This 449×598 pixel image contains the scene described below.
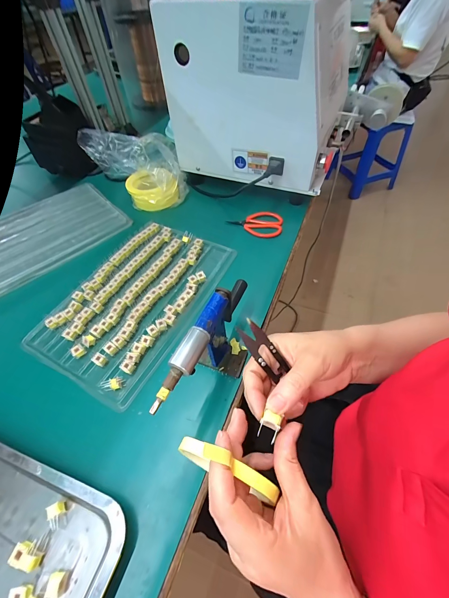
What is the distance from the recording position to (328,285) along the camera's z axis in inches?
53.57

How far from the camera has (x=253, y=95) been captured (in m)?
0.449

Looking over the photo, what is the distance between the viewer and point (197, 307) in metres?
0.445

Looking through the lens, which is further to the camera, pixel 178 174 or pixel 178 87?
pixel 178 174

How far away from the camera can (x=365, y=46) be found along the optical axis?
1.254 metres

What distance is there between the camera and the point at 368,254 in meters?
1.691

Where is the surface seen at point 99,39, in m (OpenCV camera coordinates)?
(-0.302, -0.628, 0.644)

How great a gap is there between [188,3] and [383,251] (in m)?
1.648

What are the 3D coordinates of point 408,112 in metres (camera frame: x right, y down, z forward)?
(0.914, -0.928, 1.321)

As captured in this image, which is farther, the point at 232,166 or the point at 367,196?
the point at 367,196

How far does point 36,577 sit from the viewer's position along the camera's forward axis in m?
0.257

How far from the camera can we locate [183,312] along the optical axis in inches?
16.94

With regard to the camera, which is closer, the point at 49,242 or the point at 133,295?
the point at 133,295

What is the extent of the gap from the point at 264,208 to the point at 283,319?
2.277 feet

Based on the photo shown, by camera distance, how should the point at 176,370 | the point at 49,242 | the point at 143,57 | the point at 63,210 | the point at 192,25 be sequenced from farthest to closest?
1. the point at 143,57
2. the point at 63,210
3. the point at 49,242
4. the point at 192,25
5. the point at 176,370

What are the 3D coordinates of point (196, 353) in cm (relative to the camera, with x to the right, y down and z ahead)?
(-2.8, 5.3, 26.1)

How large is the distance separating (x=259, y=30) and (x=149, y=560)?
0.668 meters

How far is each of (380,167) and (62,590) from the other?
207.3 cm

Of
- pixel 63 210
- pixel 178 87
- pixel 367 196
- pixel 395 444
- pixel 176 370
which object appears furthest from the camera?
pixel 367 196

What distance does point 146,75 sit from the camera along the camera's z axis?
0.872 m

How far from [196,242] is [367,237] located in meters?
1.582

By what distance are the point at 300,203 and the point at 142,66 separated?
74.9cm

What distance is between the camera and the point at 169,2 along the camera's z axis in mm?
403
